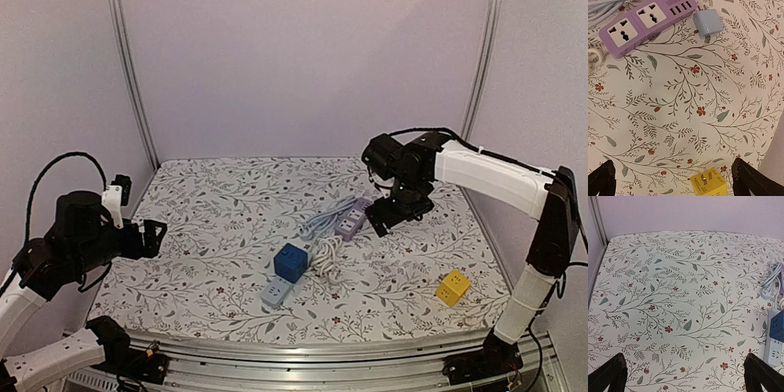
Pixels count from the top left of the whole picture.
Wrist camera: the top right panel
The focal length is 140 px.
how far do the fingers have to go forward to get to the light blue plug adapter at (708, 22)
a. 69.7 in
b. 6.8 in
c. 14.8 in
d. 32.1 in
b
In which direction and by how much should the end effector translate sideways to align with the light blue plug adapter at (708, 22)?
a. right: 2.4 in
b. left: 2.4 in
a
